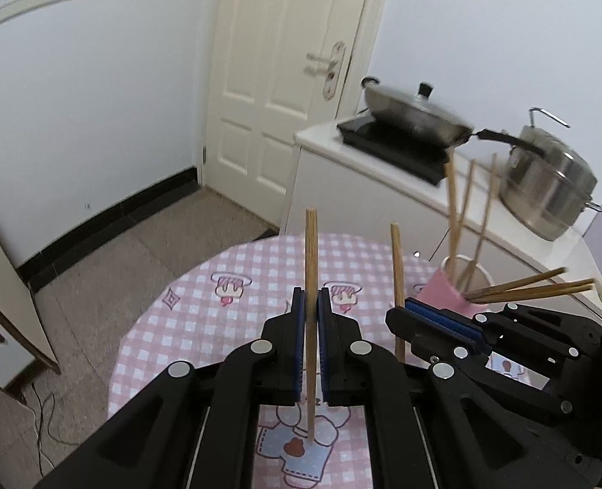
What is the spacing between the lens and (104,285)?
1.005 meters

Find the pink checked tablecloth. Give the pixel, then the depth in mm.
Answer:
(206, 304), 310 mm

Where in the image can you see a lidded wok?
(413, 113)

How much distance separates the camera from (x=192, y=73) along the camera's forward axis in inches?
47.62

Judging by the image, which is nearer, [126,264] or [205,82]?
[126,264]

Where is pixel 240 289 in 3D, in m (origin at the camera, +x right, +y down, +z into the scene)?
(-0.079, 0.058, 0.337)

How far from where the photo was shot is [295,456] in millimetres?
197

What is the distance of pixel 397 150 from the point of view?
0.538 metres

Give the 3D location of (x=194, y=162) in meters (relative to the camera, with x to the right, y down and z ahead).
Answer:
(-0.717, -0.540, 1.632)

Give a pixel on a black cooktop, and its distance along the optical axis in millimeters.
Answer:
[389,149], 532 millimeters

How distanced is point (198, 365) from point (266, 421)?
0.093 meters

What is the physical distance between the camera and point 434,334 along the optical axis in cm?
11.5

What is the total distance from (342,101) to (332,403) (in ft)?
3.515

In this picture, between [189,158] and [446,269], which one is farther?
[189,158]

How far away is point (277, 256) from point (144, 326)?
0.212 metres

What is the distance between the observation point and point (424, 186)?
0.513 meters

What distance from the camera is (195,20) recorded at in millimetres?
974

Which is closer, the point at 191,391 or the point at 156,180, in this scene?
the point at 191,391

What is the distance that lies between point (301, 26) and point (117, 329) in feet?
4.832

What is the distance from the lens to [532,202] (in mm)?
461

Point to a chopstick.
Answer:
(310,291)
